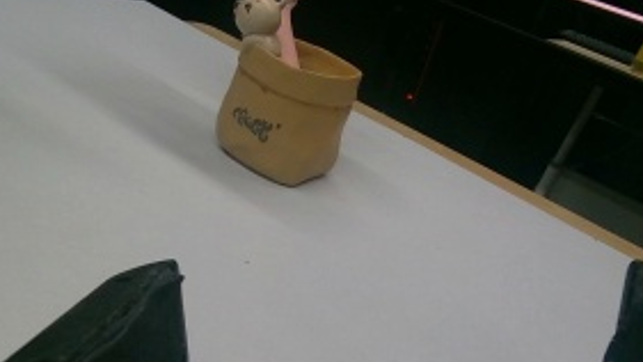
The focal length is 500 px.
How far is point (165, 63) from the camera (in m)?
0.461
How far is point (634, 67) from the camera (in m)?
1.163
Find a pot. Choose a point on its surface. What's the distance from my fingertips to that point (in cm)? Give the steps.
Where the fingertips would meet: pixel (397, 278), depth ≈ 11.2 cm
Pot: pixel (287, 120), depth ≈ 30.5 cm
Ahead = object depth − fingertip depth = 30.5 − 11.2 = 19.3 cm
Right of the fingertips ≈ -5.2 cm
Down from the fingertips ≈ -8.6 cm
Total distance = √(ahead² + right² + down²) = √(19.3² + (-5.2)² + (-8.6)²) = 21.8 cm
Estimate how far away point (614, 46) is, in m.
1.333
